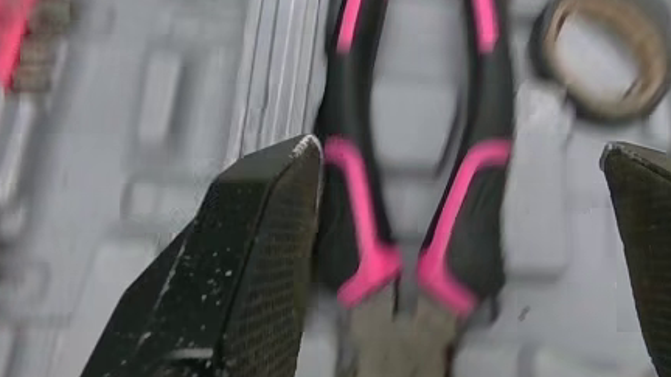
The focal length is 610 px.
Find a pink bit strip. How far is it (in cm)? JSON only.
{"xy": [381, 264], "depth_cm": 15.3}
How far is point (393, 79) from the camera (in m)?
0.180
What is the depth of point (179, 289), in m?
0.061
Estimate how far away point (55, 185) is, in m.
0.159
